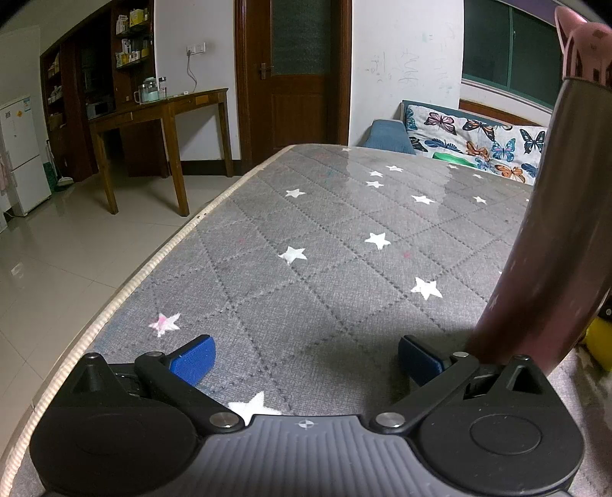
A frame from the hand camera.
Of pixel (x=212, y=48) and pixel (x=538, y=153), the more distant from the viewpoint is pixel (x=212, y=48).
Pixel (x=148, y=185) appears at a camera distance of 220cm.
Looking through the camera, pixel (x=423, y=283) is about 19cm away.
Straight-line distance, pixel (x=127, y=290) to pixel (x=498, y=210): 40cm.
